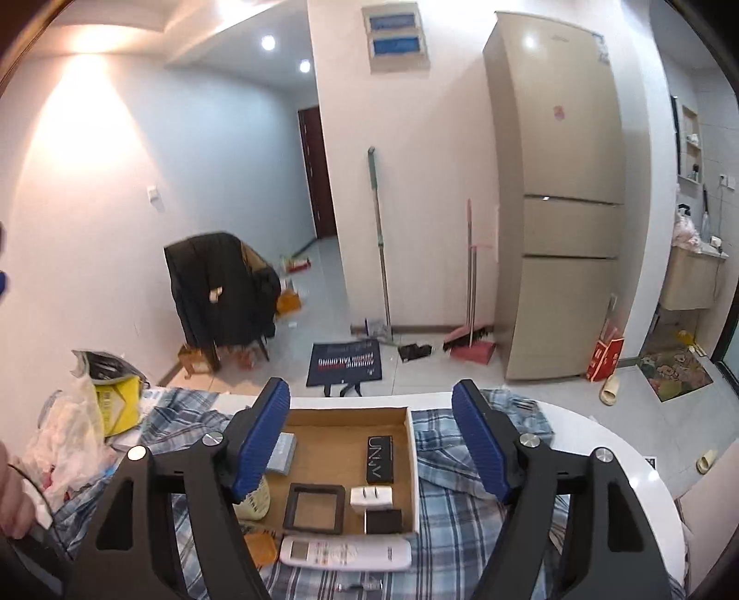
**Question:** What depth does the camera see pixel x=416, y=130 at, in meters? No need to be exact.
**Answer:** 1.28m.

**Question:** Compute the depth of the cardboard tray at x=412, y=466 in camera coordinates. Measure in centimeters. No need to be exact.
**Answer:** 30cm.

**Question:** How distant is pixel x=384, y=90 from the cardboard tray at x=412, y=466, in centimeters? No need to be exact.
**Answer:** 162cm.

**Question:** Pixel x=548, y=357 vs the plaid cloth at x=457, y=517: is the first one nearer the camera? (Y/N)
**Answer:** N.

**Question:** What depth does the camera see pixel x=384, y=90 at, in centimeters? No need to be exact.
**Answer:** 119cm.

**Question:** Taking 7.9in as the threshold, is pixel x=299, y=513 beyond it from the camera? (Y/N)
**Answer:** Y.

